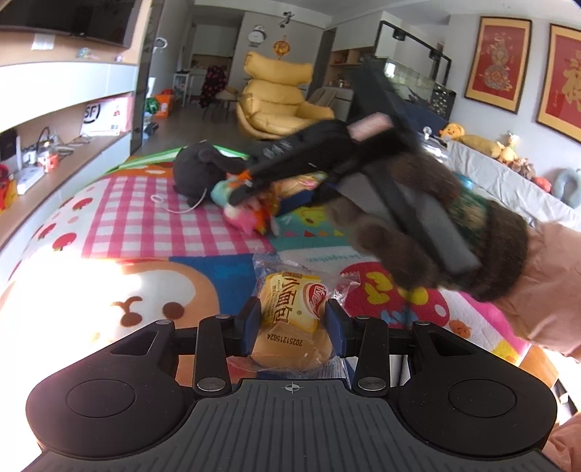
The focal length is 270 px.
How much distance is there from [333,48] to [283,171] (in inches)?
207.01

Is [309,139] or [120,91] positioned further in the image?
[120,91]

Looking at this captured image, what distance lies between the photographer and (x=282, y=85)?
7.081 feet

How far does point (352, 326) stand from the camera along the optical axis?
0.097m

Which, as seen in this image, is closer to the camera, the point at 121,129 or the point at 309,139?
the point at 309,139

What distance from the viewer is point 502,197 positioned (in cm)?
160.4

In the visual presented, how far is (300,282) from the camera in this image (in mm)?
135

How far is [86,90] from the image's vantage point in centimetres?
85.9

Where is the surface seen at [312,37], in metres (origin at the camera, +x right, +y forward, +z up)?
(0.453, 4.444, 4.117)

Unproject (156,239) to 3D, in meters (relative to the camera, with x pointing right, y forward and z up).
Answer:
(-0.127, 0.237, -0.001)

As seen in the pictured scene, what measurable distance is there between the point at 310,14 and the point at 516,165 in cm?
478.2

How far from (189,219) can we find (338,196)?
161mm

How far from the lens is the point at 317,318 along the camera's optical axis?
0.124 meters

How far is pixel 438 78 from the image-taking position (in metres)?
2.324

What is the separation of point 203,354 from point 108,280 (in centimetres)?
15.9

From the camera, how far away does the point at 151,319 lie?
0.536 ft

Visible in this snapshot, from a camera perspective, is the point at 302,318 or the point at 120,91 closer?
the point at 302,318

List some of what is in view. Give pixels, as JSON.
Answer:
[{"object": "clear plastic wrapper", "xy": [290, 320]}]
